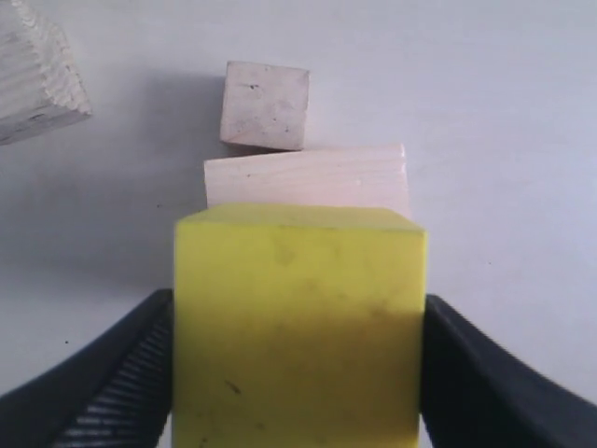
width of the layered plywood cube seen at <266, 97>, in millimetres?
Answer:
38 mm
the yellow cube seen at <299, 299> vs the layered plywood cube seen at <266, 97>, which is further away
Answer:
The layered plywood cube
